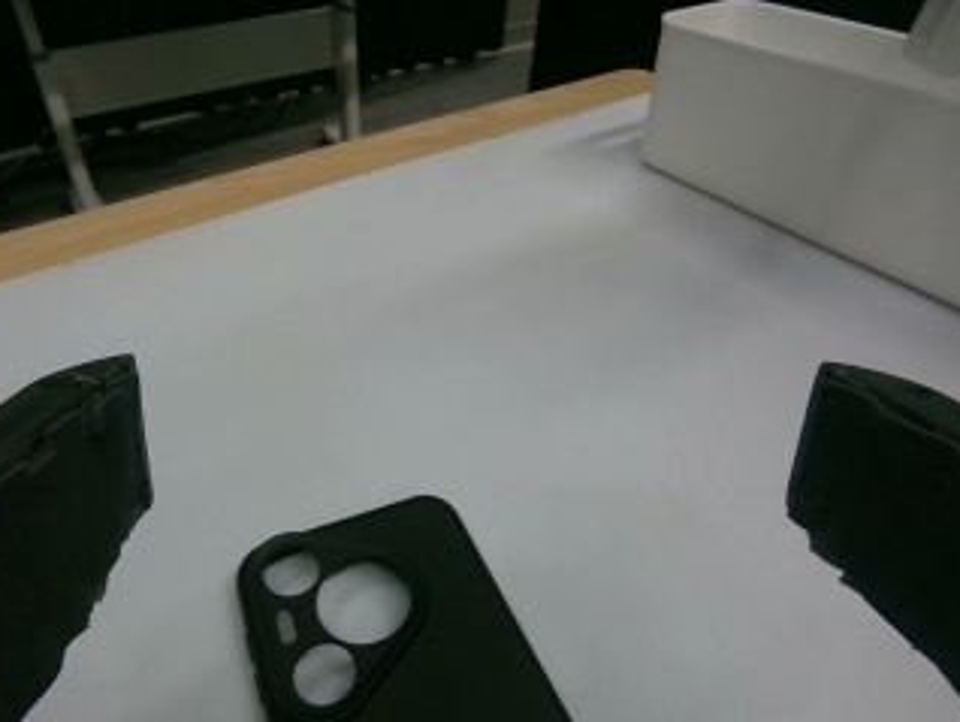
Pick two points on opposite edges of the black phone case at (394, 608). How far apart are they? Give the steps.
Real size ~ 7.9 cm
Endpoints: (243, 608), (508, 608)
Apparent size = 508 - 243 = 265 px
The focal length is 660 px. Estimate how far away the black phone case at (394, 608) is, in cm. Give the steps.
Depth = focal length * real size / apparent size = 660 * 7.9 / 265 = 19.7 cm
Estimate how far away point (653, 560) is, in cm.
22.1
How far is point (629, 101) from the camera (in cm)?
55.8
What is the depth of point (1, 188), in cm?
145.3
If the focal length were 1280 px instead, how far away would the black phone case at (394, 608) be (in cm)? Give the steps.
Depth = focal length * real size / apparent size = 1280 * 7.9 / 265 = 38.2 cm
